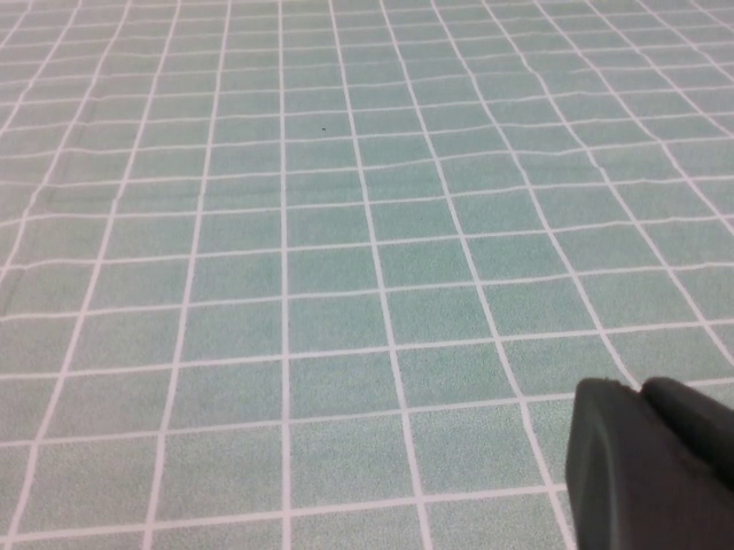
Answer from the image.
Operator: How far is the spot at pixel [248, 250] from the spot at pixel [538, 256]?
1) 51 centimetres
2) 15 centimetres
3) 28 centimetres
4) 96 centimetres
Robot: 2
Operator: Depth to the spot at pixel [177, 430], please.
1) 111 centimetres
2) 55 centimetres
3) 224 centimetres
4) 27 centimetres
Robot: 4
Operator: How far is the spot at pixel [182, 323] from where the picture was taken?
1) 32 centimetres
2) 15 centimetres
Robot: 1
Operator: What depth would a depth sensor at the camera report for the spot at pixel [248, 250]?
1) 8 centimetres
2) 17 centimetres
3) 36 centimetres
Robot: 3
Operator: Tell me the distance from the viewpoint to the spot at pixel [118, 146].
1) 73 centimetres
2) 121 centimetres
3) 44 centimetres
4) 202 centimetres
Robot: 3
